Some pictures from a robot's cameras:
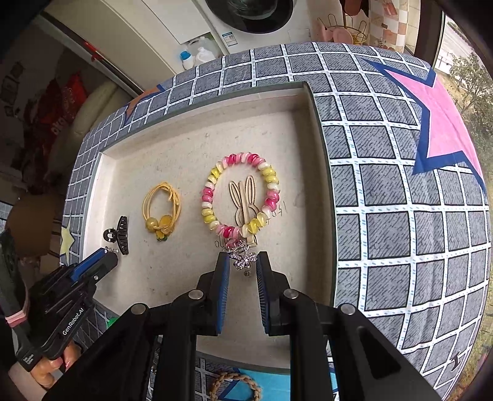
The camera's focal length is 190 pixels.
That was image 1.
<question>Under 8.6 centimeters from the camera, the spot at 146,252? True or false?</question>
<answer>false</answer>
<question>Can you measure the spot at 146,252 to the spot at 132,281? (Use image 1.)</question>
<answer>Around 4.3 centimeters, point to point.</answer>
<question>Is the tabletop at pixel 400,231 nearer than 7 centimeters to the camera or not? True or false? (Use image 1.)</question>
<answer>false</answer>
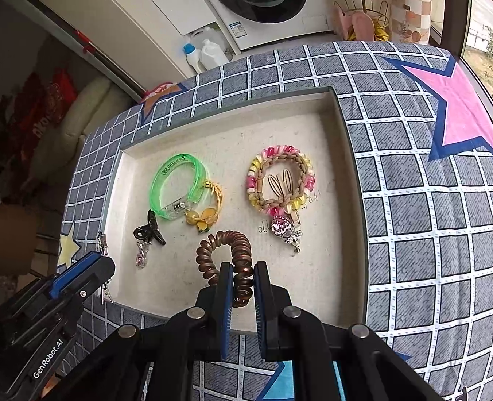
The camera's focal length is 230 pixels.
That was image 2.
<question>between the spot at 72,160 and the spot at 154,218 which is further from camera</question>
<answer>The spot at 72,160 is farther.</answer>
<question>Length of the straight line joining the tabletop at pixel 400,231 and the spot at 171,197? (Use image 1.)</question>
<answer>Looks like 19.3 centimeters.</answer>
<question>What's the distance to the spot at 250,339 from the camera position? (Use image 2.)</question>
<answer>17.0 centimeters.</answer>
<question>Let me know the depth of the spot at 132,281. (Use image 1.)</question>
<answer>The depth is 17.7 centimeters.</answer>
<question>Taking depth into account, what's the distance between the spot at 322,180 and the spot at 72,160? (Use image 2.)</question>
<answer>That's roughly 129.8 centimeters.</answer>
